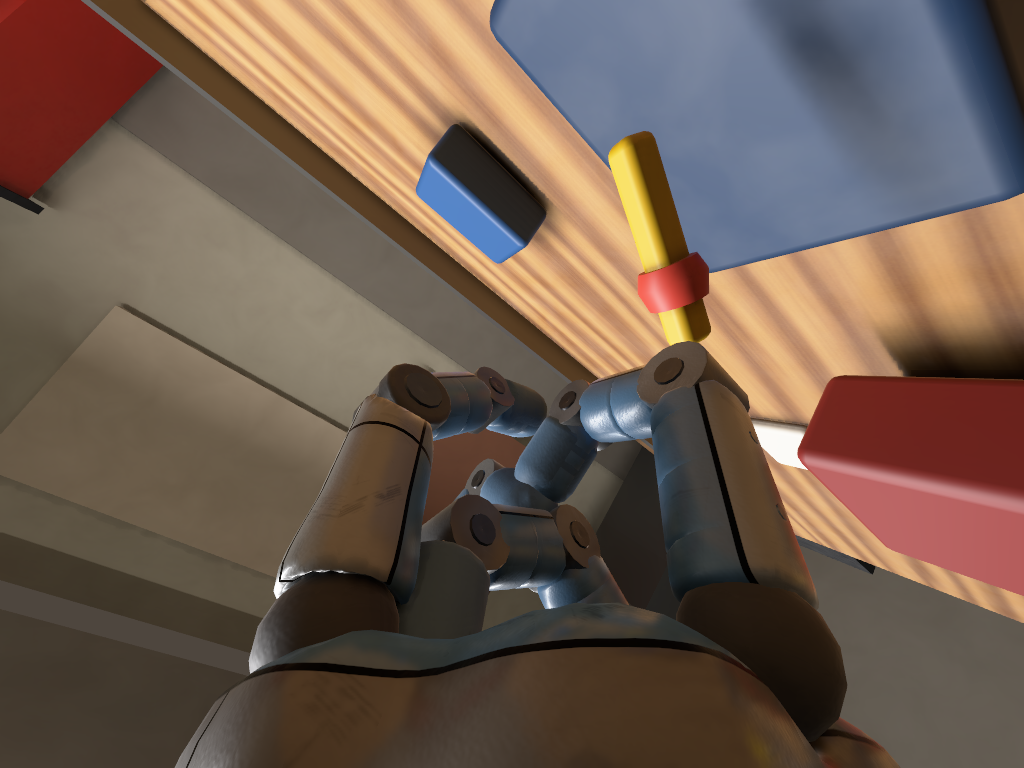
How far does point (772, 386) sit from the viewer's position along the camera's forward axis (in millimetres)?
435

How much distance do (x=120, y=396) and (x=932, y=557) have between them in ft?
12.011

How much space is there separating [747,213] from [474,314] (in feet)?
10.938

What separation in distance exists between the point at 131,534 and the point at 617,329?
11.950ft

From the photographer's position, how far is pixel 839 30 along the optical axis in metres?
0.111

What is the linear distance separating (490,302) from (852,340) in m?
0.481

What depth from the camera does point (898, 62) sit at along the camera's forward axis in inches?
4.35

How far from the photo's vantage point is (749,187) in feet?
0.549

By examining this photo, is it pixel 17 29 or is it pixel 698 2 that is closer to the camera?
pixel 698 2

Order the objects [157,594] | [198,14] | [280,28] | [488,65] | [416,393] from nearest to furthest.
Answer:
1. [416,393]
2. [488,65]
3. [280,28]
4. [198,14]
5. [157,594]

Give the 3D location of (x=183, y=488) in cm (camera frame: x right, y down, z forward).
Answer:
(-232.1, 73.8, 264.1)

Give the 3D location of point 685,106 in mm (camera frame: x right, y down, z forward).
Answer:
(71, -113, 153)

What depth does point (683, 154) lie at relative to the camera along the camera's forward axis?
6.72 inches

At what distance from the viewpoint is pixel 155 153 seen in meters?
2.533

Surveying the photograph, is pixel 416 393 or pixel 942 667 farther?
pixel 942 667

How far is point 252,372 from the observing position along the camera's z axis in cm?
281.6

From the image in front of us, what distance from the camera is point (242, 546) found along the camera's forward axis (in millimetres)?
2799

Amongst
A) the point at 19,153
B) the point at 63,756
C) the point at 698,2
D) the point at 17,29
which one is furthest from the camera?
the point at 19,153

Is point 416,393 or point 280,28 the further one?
point 280,28

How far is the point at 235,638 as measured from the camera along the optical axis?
9.396 feet

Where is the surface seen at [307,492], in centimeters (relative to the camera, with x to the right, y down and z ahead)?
(-161.5, 85.7, 295.2)

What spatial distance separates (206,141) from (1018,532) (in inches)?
150.92

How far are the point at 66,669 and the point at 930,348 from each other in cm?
331.6
